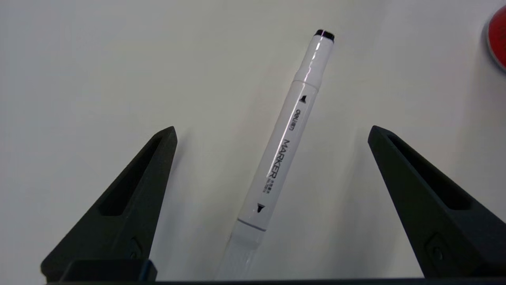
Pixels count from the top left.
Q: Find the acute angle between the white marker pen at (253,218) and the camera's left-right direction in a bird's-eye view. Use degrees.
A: 68
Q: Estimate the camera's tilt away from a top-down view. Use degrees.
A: 11
